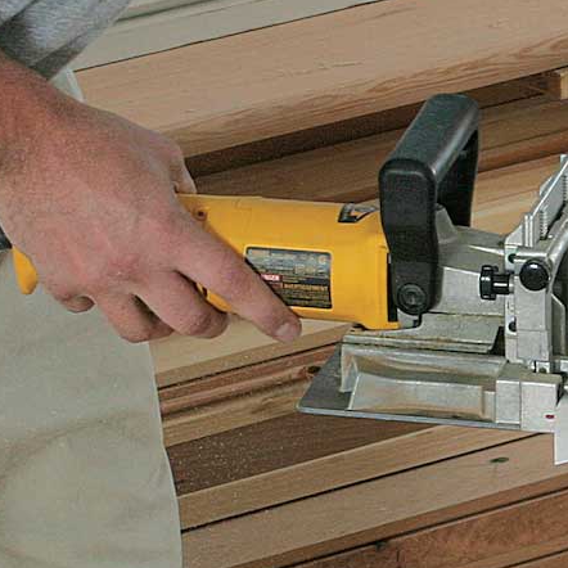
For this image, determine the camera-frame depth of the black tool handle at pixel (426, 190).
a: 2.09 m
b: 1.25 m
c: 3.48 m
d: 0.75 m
b
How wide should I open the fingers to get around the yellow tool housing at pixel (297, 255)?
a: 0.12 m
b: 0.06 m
b
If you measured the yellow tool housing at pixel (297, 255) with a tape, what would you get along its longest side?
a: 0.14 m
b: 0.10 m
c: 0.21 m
c
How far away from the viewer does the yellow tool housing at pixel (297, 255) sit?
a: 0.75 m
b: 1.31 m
b
